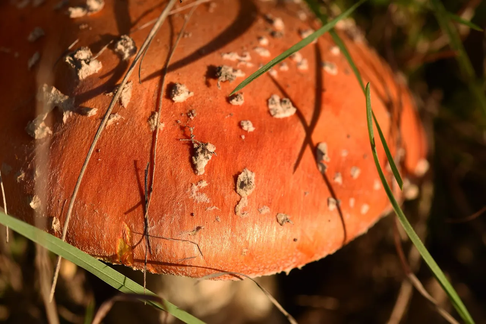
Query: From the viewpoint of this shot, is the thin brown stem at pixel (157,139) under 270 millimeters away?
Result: yes
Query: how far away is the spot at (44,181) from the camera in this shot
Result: approx. 13.9 centimeters
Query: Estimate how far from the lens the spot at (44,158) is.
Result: approx. 14.1 centimeters
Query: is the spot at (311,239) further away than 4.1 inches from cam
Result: yes
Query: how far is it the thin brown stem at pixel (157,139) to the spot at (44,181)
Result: approx. 2.9 centimeters
